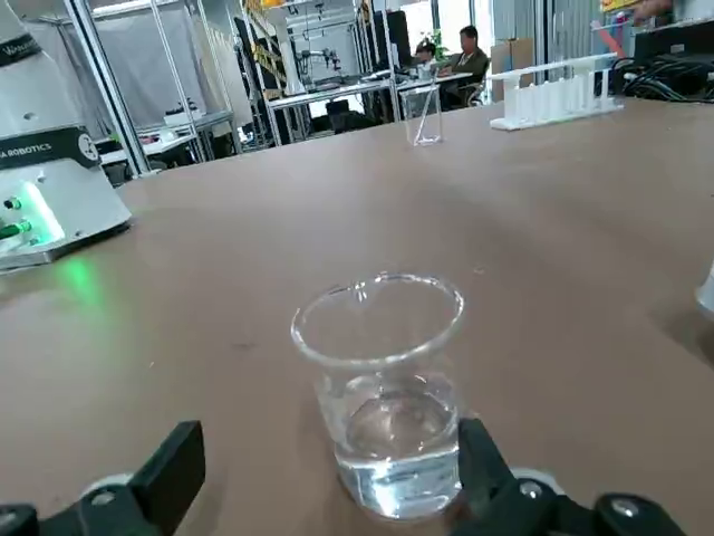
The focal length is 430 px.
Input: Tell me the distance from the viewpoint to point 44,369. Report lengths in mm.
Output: Approx. 300 mm.
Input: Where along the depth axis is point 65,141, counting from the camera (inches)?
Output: Approx. 21.6 in.
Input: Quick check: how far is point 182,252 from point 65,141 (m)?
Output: Approx. 0.238 m.
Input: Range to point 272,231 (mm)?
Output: Approx. 493 mm.
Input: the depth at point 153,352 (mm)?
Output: Approx. 293 mm.
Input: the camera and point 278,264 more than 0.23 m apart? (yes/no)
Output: Yes.
